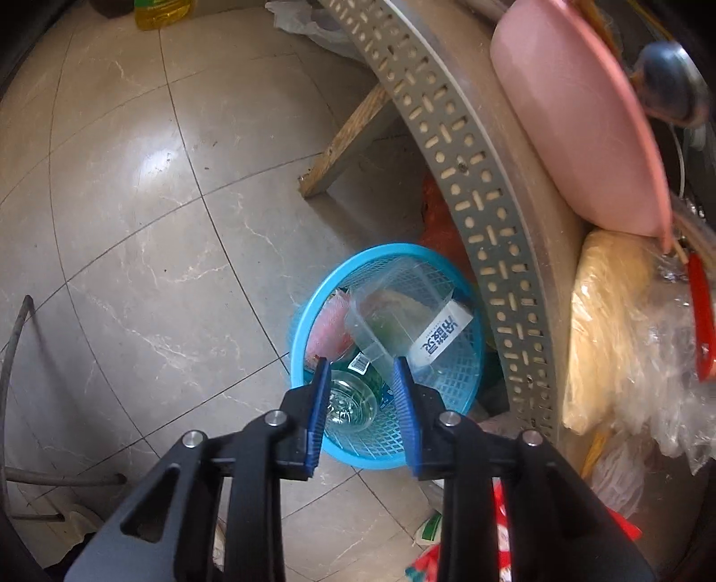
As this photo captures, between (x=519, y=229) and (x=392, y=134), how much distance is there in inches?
19.06

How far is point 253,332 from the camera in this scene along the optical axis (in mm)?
403

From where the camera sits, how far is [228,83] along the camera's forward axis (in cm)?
35.8

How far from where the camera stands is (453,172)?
0.156m

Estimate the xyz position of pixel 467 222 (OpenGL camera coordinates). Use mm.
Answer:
(74, 53, -169)

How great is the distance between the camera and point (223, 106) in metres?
0.360

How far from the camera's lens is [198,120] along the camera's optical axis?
344 millimetres

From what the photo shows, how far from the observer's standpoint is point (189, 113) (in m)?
0.334

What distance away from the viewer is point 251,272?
0.402 metres

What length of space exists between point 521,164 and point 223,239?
39.5 cm

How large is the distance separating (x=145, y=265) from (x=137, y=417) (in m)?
0.242

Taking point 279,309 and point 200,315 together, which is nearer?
point 200,315

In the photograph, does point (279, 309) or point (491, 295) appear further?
point (279, 309)

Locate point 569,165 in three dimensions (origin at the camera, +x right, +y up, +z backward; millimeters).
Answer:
(145, 93, -129)

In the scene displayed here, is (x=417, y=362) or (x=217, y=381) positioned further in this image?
(x=217, y=381)

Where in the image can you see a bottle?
(353, 394)

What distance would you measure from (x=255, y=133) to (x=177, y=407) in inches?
18.68

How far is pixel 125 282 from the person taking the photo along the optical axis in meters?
0.309
